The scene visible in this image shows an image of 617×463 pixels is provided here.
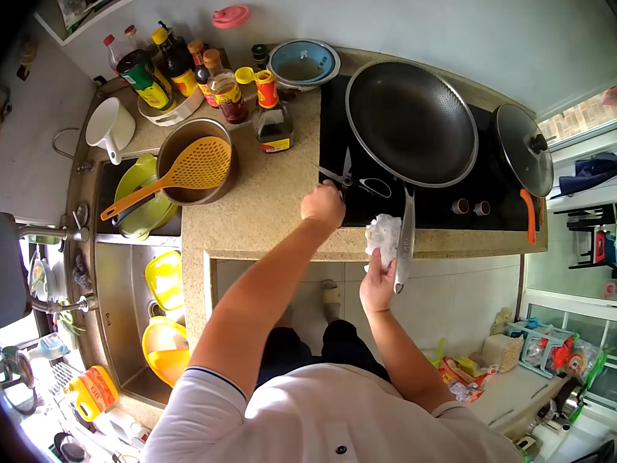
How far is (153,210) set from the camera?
594 mm

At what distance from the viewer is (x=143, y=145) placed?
1.787ft

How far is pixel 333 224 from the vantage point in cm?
45.2

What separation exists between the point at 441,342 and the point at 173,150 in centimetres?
168.2

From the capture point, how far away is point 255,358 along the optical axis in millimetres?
291

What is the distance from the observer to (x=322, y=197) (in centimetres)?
45.2

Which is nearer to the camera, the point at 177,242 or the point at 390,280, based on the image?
the point at 390,280

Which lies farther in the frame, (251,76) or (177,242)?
(177,242)

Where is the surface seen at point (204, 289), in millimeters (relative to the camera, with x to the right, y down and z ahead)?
(-258, 143, 534)

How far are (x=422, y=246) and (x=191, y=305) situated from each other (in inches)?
23.99

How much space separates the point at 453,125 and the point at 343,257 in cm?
44.6

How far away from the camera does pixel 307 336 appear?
131.0cm

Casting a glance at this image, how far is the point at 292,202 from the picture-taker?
1.816 ft

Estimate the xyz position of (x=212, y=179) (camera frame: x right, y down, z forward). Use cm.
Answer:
(-22.7, -12.0, 51.8)

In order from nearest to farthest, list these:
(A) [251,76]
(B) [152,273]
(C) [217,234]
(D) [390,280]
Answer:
(A) [251,76], (D) [390,280], (C) [217,234], (B) [152,273]

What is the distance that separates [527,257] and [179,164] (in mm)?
2389

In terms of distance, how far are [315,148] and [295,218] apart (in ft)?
0.592

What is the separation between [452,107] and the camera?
1.519 ft

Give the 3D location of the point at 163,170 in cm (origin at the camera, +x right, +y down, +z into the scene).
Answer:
(-32.1, -13.1, 43.6)

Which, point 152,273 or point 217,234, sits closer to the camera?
point 217,234

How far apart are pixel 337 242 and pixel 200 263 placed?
33.9 centimetres

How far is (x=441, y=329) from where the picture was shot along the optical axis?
1348mm

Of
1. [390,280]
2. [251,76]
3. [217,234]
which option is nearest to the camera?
[251,76]
